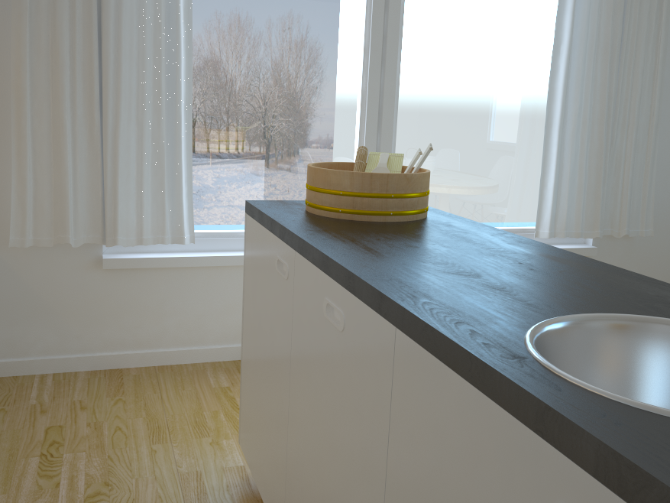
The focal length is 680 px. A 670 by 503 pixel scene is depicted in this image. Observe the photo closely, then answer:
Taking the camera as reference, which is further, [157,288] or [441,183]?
[441,183]

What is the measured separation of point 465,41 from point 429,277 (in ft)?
8.54

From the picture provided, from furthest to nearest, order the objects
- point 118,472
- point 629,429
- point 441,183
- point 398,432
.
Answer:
point 441,183
point 118,472
point 398,432
point 629,429

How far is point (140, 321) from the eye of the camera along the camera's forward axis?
3.21 m

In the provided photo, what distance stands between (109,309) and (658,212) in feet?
10.5

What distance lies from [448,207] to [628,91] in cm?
120

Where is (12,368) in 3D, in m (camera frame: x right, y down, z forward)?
(-1.46, 0.53, 3.05)

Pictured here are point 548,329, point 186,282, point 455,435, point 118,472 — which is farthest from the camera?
point 186,282

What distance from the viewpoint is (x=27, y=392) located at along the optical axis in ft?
9.53

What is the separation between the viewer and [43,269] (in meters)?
3.02

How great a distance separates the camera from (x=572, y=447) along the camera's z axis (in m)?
0.71

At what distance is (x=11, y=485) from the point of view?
2.22 metres

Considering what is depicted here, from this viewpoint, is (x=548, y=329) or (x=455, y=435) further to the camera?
(x=548, y=329)

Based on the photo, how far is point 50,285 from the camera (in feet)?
9.97

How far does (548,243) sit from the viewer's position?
13.0 feet

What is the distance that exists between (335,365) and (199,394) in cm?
174

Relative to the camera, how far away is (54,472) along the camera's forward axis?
2.31 meters

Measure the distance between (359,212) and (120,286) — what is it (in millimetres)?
1664

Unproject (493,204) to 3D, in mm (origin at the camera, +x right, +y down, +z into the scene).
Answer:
(896, -266, 3827)

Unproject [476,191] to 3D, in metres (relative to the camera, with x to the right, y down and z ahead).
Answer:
(0.79, -0.34, 3.77)

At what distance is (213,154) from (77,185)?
660 millimetres

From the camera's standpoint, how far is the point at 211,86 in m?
3.18
